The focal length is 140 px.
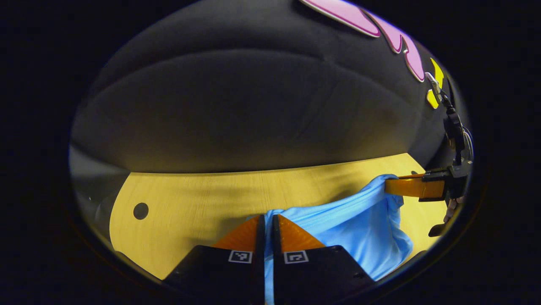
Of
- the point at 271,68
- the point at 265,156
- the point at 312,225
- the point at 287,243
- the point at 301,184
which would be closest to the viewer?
the point at 287,243

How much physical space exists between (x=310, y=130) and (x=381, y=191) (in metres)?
0.162

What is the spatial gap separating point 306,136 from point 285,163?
8.5 cm

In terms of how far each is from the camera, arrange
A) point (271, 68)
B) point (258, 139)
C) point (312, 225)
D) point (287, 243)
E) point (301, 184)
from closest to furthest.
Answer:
1. point (287, 243)
2. point (271, 68)
3. point (312, 225)
4. point (258, 139)
5. point (301, 184)

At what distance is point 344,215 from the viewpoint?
154 mm

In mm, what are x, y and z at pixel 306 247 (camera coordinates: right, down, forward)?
(23, 73, 73)

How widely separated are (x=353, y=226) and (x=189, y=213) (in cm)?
28.2

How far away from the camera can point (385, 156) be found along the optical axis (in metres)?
0.359

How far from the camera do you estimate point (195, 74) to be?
8.9cm

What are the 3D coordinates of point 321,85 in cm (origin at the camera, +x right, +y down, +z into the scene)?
(5.3, -8.7, 12.6)

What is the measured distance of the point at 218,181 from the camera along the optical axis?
256 millimetres

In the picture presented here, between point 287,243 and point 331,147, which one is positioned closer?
point 287,243

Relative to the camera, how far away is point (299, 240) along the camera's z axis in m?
0.083

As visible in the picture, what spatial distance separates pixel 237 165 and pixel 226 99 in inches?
5.79

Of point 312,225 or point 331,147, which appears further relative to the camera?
point 331,147

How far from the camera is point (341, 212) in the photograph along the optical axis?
0.504 feet

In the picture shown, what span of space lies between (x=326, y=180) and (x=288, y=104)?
20.7 cm

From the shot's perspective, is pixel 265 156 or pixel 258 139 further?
pixel 265 156

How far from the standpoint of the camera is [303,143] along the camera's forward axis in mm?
213

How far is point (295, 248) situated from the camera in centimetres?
7.2

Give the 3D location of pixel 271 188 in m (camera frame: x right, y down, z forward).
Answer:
(-0.003, 0.072, 0.253)

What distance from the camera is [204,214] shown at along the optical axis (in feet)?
0.630

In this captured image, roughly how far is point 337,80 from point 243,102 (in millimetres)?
109
